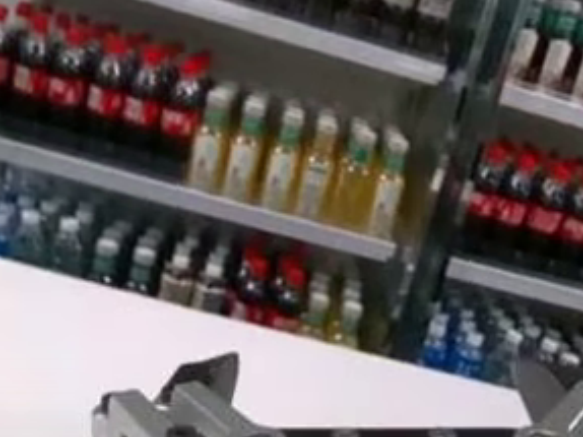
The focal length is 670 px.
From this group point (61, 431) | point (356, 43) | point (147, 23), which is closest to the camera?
point (61, 431)

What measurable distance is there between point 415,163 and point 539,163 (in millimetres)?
270

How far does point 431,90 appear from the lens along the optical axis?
1.337 meters

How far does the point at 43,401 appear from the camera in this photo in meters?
0.431

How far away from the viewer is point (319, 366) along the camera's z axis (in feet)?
1.860

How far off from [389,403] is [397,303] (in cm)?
74.1

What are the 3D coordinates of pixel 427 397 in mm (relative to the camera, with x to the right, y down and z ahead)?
(116, 151, 564)

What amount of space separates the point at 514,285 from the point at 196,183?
0.658m

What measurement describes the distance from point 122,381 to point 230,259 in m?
0.946

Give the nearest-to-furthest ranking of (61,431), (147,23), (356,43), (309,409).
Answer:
(61,431), (309,409), (356,43), (147,23)

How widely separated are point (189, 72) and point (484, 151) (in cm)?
59.9

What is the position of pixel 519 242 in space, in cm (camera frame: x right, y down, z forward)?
(46.8, 5.0, 134.7)

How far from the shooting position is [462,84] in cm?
117.4

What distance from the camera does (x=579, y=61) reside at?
51.03 inches

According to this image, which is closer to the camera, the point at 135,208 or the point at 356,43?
the point at 356,43

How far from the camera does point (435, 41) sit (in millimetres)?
1288

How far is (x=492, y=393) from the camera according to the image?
60.4 centimetres

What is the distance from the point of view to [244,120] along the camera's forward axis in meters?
1.292

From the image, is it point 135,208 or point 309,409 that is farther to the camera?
point 135,208

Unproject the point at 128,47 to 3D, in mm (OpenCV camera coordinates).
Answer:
(-314, -332, 1322)

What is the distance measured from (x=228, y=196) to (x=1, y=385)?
887 millimetres

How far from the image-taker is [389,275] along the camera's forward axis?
130.5cm

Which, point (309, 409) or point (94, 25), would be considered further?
point (94, 25)
